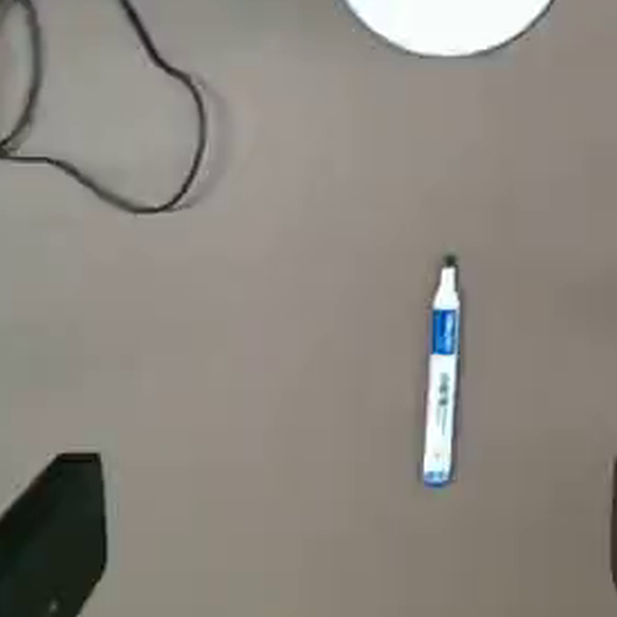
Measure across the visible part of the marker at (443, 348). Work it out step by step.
True size ~ 13.6 cm
Edges: (436, 486), (448, 257)
Apparent size = sqrt((448 - 436)**2 + (486 - 257)**2) = 229 px
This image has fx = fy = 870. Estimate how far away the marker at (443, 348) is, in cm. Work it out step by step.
Distance = focal length * true size / apparent size = 870 * 13.6 / 229 = 51.7 cm
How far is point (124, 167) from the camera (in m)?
0.535
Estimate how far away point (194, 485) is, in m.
0.539
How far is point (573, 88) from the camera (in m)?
0.506
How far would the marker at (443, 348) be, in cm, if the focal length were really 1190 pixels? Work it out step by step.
Distance = focal length * true size / apparent size = 1190 * 13.6 / 229 = 70.7 cm
